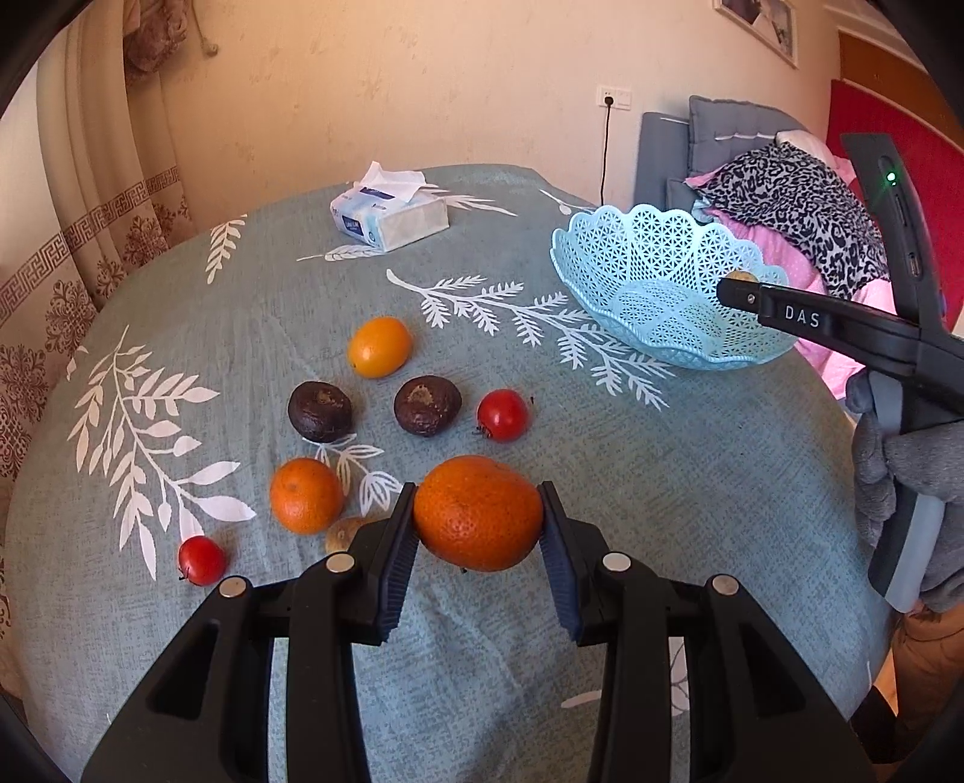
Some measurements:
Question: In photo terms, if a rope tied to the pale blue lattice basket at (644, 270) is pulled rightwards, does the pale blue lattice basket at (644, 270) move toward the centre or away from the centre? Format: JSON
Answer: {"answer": "away from the centre"}

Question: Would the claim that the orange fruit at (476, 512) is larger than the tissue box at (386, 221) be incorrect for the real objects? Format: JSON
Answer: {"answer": "yes"}

